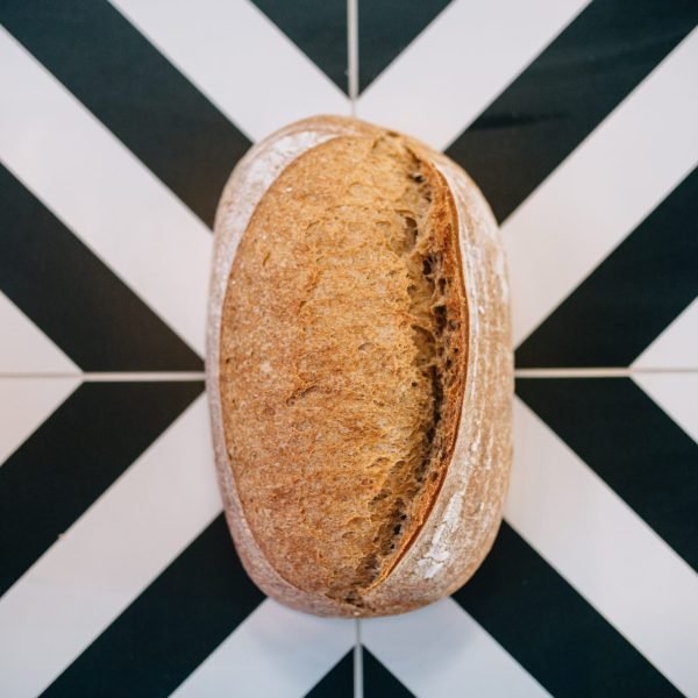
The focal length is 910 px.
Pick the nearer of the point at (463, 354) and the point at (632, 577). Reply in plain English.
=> Pretty sure it's the point at (463, 354).
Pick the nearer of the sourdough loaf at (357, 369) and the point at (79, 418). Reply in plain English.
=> Pretty sure it's the sourdough loaf at (357, 369).
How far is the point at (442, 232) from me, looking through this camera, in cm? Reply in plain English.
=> About 45.2 centimeters from the camera.
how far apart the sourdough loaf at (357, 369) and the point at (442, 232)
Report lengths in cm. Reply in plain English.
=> Close to 8.1 centimeters.
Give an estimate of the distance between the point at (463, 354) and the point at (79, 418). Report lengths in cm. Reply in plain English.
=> The distance is about 24.9 centimeters.
